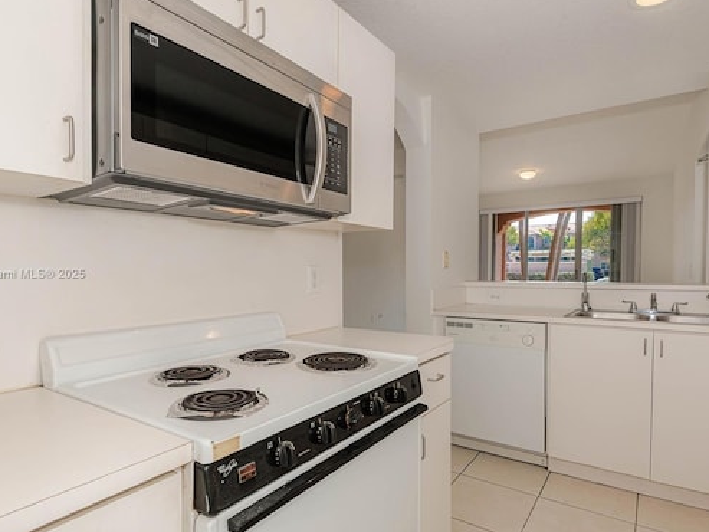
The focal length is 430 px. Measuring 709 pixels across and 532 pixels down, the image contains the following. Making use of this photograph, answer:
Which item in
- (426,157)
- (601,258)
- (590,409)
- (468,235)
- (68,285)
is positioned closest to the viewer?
(68,285)

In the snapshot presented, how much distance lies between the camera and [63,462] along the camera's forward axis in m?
0.66

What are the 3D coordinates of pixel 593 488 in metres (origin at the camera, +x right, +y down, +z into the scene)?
(1.29, 1.20, 2.28)

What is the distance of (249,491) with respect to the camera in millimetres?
784

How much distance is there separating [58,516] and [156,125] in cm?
74

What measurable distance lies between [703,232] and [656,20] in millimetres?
1814

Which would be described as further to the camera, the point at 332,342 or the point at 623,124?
the point at 623,124

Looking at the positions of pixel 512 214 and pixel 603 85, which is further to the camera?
pixel 512 214

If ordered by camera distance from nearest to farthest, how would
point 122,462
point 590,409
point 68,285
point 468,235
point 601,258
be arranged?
point 122,462, point 68,285, point 590,409, point 468,235, point 601,258

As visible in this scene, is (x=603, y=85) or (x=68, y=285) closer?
(x=68, y=285)

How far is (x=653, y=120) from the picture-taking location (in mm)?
3497

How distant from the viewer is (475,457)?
104 inches

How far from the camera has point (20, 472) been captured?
63cm

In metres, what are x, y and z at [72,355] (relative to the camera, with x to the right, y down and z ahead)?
(-0.71, 0.23, 1.09)

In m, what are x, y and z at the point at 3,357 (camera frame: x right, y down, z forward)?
(-0.83, 0.22, 1.02)

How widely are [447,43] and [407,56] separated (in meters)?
0.23

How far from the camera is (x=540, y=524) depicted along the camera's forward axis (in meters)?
1.96

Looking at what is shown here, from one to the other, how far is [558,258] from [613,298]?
2974mm

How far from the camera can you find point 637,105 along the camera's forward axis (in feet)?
10.2

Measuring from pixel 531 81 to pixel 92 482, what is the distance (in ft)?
9.06

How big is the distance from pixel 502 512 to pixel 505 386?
2.35ft

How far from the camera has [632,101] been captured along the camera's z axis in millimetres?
2745

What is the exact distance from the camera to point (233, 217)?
1459 millimetres
